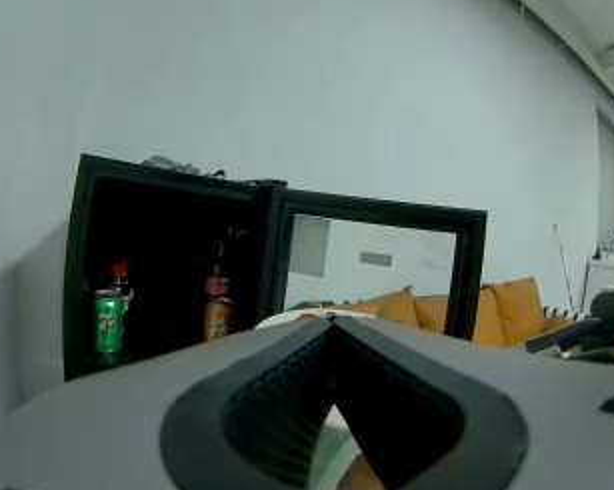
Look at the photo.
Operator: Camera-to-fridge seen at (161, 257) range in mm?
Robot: 682 mm
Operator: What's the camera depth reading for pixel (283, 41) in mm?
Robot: 1019 mm
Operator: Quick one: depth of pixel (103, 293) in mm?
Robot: 545 mm
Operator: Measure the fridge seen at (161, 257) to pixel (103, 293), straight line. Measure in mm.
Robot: 164 mm
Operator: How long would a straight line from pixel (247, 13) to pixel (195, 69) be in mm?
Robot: 329 mm
